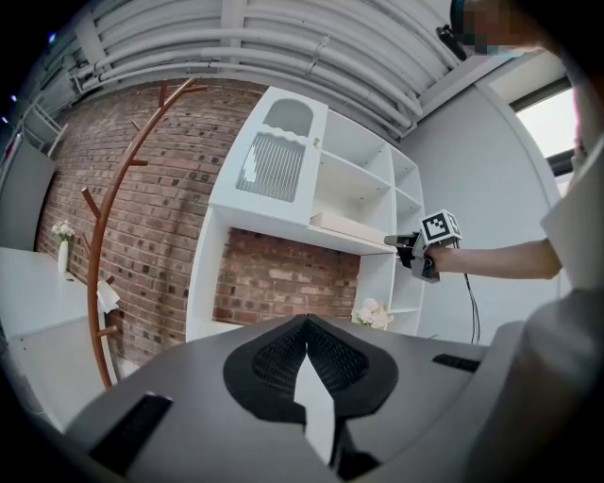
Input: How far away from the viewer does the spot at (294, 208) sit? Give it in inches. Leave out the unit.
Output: 16.5
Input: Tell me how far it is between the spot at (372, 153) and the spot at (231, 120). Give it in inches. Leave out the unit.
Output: 36.6
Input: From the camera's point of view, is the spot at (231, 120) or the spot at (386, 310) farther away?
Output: spot at (231, 120)
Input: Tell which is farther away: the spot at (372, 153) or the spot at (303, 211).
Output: spot at (372, 153)
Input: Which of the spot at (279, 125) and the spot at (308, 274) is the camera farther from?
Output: spot at (308, 274)
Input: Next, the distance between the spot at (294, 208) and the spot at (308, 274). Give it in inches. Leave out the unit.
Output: 16.8
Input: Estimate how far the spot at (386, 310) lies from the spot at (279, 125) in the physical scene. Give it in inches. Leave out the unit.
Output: 32.7
